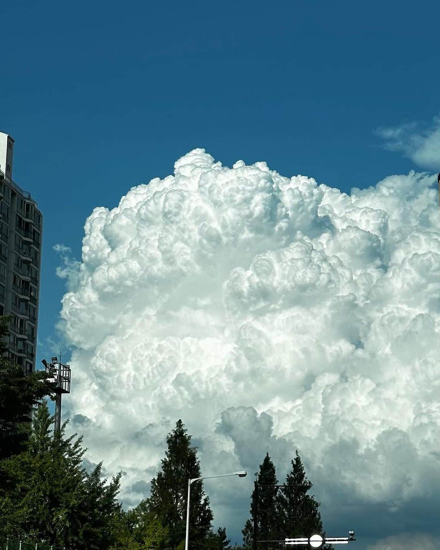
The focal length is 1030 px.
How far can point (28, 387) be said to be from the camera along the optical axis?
70.6 meters

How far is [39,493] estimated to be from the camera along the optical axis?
6844 centimetres

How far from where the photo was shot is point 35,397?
70250 mm

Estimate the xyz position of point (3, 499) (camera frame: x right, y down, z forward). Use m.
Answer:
(-13.84, 14.33, 66.12)

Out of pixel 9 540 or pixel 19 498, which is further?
pixel 19 498

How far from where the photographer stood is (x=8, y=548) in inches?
2023

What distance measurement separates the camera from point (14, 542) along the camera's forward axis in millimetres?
53625

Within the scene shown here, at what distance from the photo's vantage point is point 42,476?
69688mm

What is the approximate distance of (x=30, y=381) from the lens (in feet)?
234

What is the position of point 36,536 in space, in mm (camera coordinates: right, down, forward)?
(-11867, 16861, 66750)

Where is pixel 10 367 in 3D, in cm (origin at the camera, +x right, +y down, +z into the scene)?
(-1419, 626, 7019)

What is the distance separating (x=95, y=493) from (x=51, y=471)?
3727 millimetres

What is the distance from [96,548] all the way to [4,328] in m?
17.5

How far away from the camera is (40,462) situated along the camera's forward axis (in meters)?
69.8

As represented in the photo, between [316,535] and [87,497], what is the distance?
51.1 ft

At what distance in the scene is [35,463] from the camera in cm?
6962

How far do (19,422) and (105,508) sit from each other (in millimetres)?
9403

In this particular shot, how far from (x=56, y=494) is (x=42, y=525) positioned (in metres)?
2.21

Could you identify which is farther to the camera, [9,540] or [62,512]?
[62,512]

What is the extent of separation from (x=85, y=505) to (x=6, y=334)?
1333 centimetres
